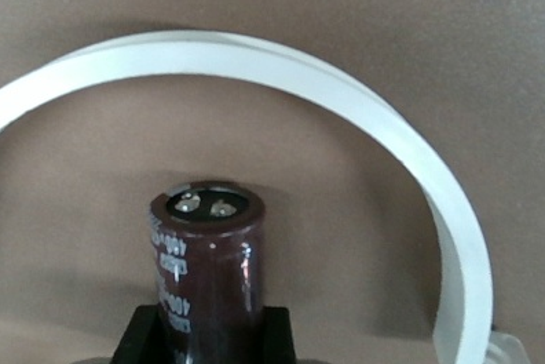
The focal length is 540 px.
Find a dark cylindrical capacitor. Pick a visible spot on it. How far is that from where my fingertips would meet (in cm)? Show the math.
Where the fingertips would meet: pixel (210, 356), depth ≈ 16.4 cm
Dark cylindrical capacitor: pixel (207, 224), depth ≈ 13.1 cm
Ahead = object depth - fingertip depth = 13.1 - 16.4 = -3.3 cm
Right of the fingertips ≈ 0.1 cm
Down from the fingertips ≈ -4.5 cm
Total distance = √(ahead² + right² + down²) = √((-3.3)² + 0.1² + (-4.5)²) = 5.6 cm
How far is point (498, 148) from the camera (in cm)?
14.8
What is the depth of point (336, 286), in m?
0.163
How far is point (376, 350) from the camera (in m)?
0.172
